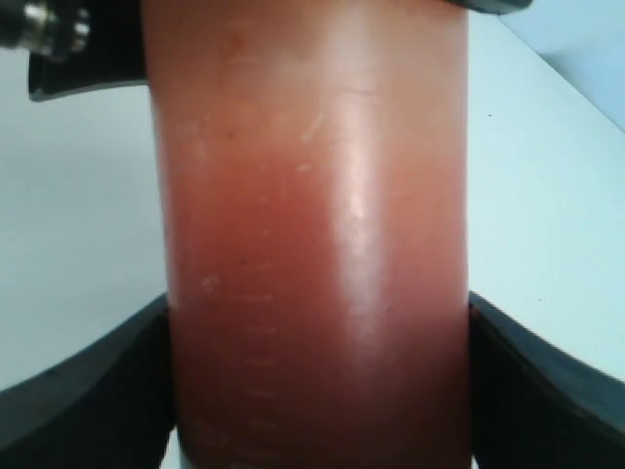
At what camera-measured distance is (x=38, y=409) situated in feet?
0.220

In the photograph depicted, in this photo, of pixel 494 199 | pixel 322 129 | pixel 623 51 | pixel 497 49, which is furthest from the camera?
pixel 497 49

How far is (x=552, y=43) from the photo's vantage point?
1.680ft

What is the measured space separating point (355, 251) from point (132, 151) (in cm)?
31.4

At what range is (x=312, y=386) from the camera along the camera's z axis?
0.075m

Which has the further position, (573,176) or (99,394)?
(573,176)

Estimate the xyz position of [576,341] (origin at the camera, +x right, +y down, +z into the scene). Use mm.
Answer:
(167, 80, 307)

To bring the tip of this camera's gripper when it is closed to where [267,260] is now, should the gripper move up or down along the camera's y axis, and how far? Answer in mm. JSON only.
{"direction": "up", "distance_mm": 27}

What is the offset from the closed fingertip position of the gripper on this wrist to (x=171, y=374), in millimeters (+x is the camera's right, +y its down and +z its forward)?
(-31, -1, -20)

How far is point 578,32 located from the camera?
0.481 m

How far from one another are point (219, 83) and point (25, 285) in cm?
25.9

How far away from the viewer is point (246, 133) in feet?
0.234

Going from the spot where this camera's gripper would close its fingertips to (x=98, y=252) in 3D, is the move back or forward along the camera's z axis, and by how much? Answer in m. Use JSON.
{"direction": "forward", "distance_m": 0.177}

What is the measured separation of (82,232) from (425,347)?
0.278 metres

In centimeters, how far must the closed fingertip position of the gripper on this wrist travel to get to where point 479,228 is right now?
26.7

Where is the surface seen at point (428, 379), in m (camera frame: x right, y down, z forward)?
(0.019, 0.027, 0.080)

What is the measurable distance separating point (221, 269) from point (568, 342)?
11.73 inches

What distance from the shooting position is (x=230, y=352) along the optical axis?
3.09 inches

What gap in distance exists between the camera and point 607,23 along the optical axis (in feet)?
1.479

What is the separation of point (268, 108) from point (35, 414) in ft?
0.173

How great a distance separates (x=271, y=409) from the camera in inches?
2.55

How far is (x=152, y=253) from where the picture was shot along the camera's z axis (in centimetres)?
30.2

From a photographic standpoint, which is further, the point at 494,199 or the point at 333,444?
the point at 494,199

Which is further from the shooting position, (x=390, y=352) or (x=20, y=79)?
(x=20, y=79)

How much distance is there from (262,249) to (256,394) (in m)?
0.021

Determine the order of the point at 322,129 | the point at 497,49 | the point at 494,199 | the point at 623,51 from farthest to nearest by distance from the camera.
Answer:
the point at 497,49, the point at 623,51, the point at 494,199, the point at 322,129

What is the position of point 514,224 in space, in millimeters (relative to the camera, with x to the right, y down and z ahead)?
(152, 7, 364)
